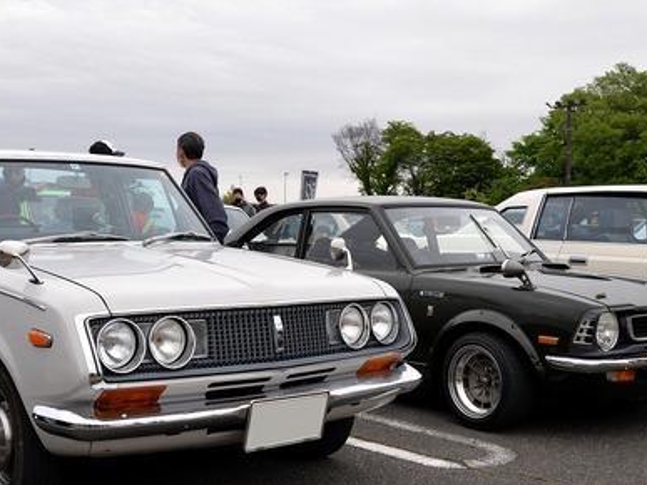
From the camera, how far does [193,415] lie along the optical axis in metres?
3.25

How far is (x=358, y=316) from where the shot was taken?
3922 millimetres

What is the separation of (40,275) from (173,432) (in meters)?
0.88

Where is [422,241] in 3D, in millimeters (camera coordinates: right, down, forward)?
(694, -7, 6184)

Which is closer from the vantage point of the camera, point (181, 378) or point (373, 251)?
point (181, 378)

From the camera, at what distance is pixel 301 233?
21.2ft

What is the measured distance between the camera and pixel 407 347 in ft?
13.4

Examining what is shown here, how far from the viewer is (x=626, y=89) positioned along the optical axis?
220 feet

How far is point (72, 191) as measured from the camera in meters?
4.62

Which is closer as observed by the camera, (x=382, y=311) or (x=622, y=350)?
(x=382, y=311)

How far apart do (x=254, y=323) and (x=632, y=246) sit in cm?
542

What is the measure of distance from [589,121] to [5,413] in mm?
61317

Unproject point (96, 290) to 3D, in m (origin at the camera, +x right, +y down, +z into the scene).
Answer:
(-0.87, 0.18, 3.29)

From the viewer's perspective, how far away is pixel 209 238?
16.2 feet

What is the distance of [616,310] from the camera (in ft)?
16.9

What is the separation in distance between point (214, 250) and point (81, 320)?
1499mm

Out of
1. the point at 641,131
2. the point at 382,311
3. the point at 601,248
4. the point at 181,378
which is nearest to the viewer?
the point at 181,378

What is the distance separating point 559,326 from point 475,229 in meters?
1.47

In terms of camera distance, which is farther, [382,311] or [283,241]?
[283,241]

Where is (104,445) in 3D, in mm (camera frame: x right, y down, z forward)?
(-808, 749, 3181)

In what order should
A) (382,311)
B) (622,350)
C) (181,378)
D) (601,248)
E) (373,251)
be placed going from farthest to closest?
(601,248) > (373,251) > (622,350) > (382,311) > (181,378)

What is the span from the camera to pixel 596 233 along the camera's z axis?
27.1 ft

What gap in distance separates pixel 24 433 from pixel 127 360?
579 millimetres
